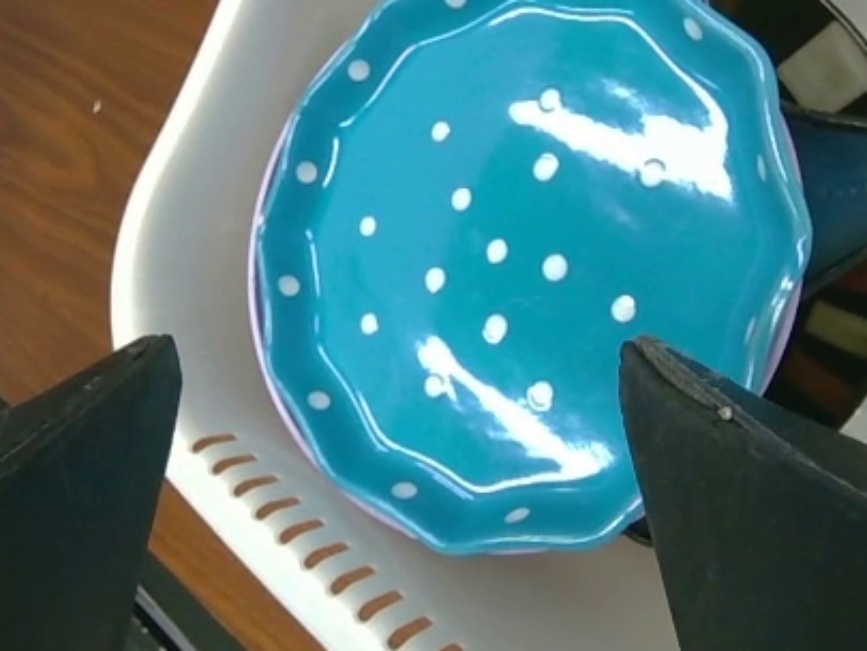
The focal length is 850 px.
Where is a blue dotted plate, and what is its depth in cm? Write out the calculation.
Location: (536, 172)
Opposite edges: (322, 465), (729, 24)
Apparent size = sqrt((729 - 322)**2 + (465 - 24)**2) = 600 px
Physical size ~ 18.9 cm
Depth = focal length * physical size / apparent size = 850 * 18.9 / 600 = 26.8 cm
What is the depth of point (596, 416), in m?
0.250
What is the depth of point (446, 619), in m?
0.248
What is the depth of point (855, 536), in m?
0.071
